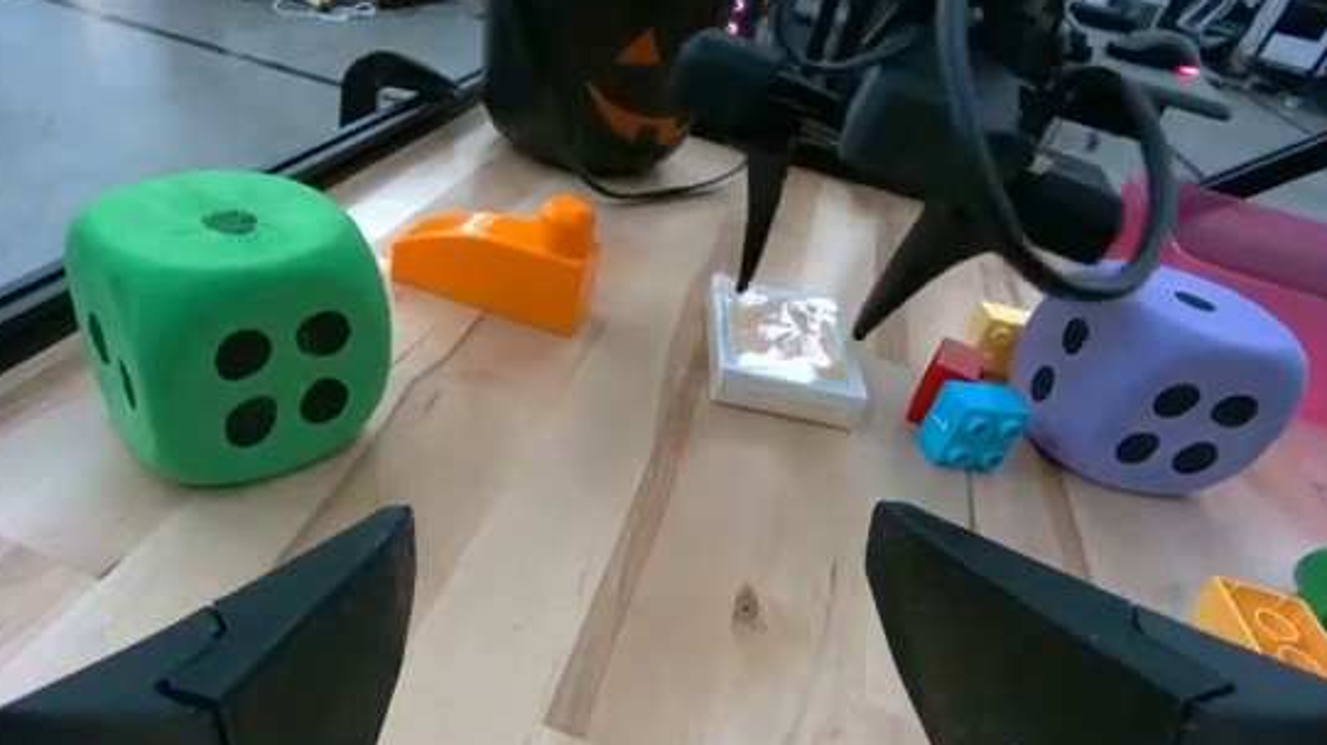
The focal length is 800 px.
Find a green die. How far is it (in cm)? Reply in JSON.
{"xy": [229, 319], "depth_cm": 22.3}
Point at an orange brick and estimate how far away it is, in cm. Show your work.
Position in the image: (499, 260)
Edges: (406, 228), (596, 270)
Apparent span = √((596 − 406)² + (270 − 228)²) = 195 px
Actual span ≈ 9.3 cm
Distance from the camera = focal length × actual span / apparent span = 800 × 9.3 / 195 = 38.2 cm
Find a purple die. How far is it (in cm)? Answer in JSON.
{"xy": [1156, 388], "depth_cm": 31.8}
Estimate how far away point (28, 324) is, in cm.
28.8
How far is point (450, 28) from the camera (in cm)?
387.6
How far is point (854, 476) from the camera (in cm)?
32.4
